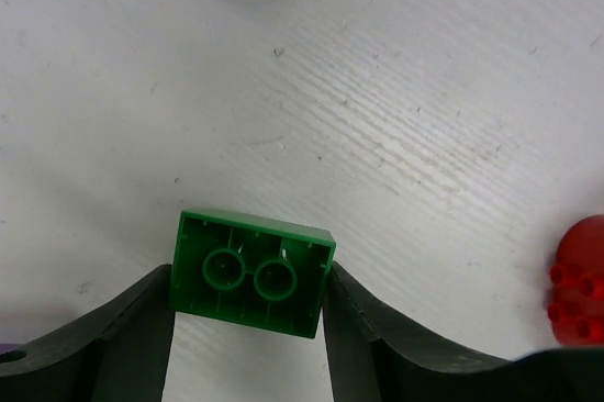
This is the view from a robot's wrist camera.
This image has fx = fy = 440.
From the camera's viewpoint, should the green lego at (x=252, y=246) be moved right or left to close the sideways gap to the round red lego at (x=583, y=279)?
Right.
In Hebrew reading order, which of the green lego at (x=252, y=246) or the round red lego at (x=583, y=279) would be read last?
The green lego.
